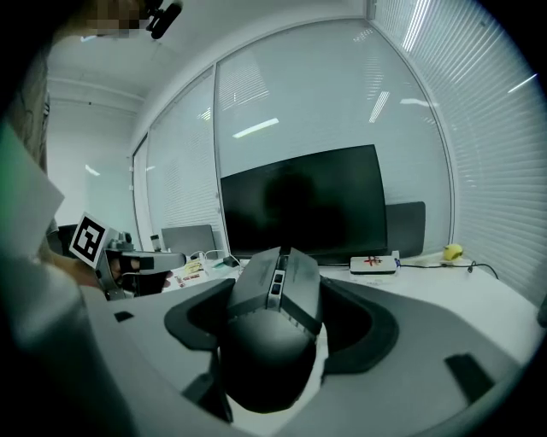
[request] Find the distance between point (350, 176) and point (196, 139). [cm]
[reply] about 104.4 cm
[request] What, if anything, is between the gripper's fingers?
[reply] A dark computer mouse is between the gripper's fingers.
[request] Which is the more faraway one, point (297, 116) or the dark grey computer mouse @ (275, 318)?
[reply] point (297, 116)
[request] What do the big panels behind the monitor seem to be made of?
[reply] Glass
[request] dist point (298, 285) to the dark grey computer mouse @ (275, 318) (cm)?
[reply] about 2.8 cm
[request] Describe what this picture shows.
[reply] A wide-angle view of an office desk shows a dark object up close between two gripper fingers, with a black screen, glass partitions and window blinds behind it.
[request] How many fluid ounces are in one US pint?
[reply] There are 16 US fluid ounces in one US pint.
